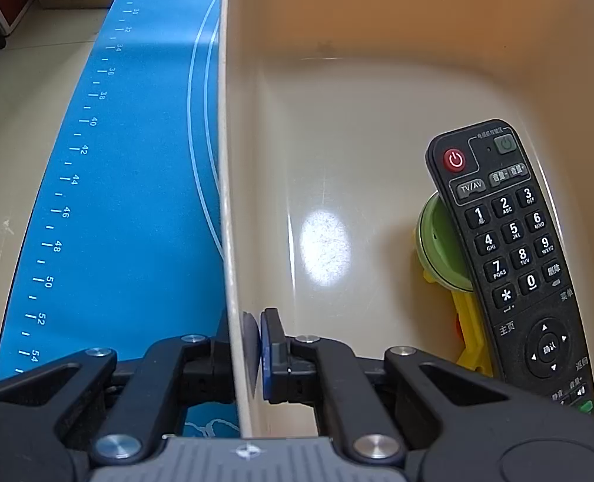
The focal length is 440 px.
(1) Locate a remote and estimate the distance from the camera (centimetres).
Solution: column 514, row 254, 15.8 cm
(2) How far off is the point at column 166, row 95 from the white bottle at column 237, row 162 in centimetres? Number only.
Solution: no white bottle in this image
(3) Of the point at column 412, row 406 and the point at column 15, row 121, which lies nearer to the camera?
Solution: point at column 412, row 406
